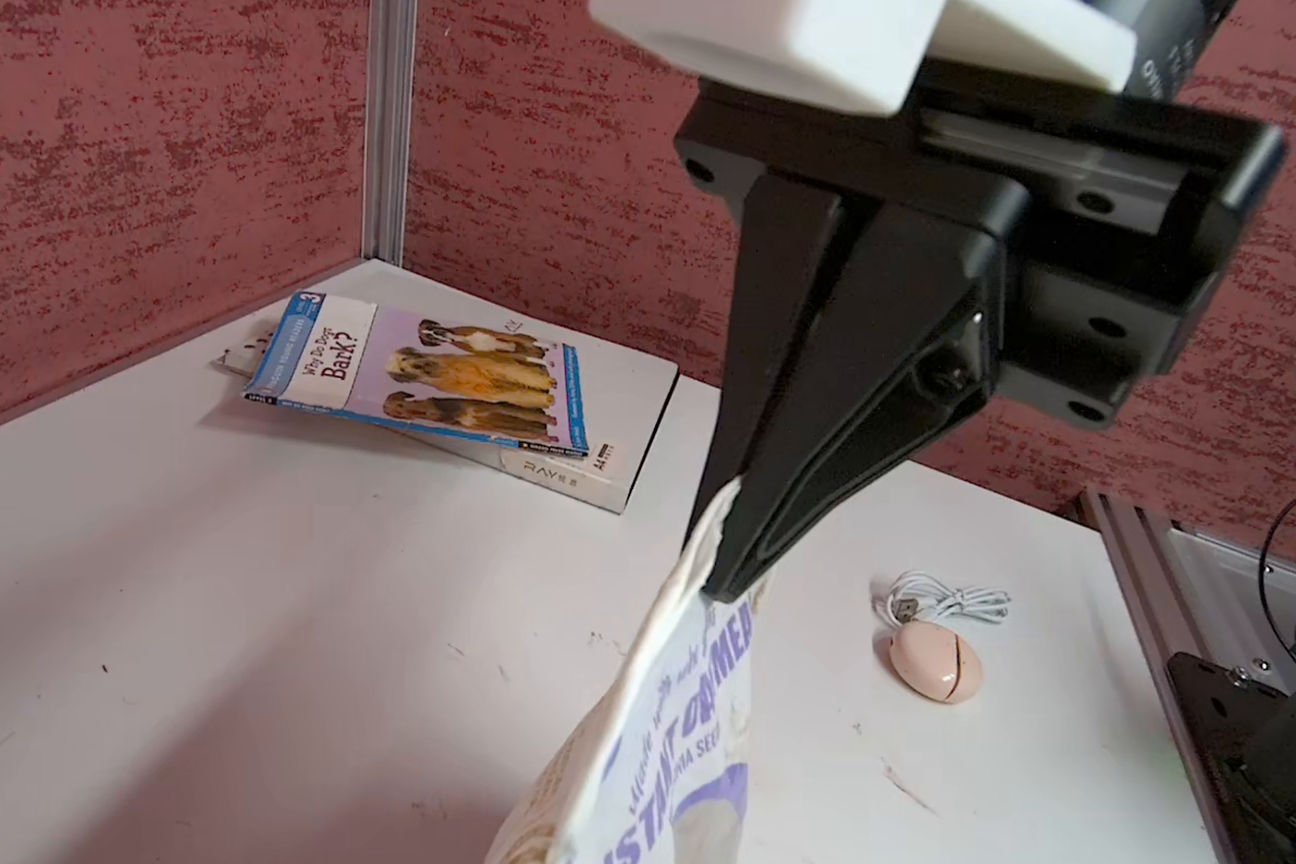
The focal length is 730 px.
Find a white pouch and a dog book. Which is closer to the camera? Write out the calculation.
White pouch: pixel (634, 806), depth ≈ 13.6 cm
Dog book: pixel (373, 362), depth ≈ 53.1 cm
Compare the depths: 13.6 < 53.1
Closer: white pouch
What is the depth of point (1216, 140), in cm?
11.3
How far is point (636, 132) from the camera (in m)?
0.675
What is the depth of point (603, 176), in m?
0.704
